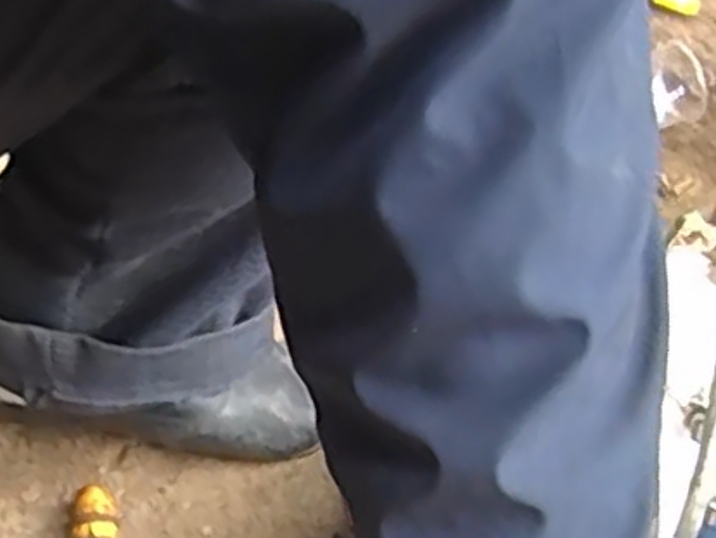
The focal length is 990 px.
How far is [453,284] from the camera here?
0.242 meters

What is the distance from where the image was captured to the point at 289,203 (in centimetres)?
27.2

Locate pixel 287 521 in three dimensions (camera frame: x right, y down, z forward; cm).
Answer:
(-4.4, 16.0, 61.3)

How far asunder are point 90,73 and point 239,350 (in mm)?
202

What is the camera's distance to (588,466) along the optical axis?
10.52 inches

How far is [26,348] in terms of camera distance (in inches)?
19.96

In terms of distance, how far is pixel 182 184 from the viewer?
0.410m

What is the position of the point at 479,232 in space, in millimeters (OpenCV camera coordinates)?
(29, -8, 239)

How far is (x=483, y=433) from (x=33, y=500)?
43.2 cm

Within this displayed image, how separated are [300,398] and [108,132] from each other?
10.15 inches

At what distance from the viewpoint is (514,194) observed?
236 millimetres

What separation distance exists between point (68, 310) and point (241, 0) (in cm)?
29.4

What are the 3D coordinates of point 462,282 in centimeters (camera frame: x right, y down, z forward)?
(2.5, 0.4, 24.1)

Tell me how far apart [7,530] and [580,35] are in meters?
0.495

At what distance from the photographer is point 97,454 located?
2.037 ft

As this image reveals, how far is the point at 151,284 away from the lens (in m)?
0.509

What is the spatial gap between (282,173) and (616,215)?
8.7 cm

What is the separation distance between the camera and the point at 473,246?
0.239 metres
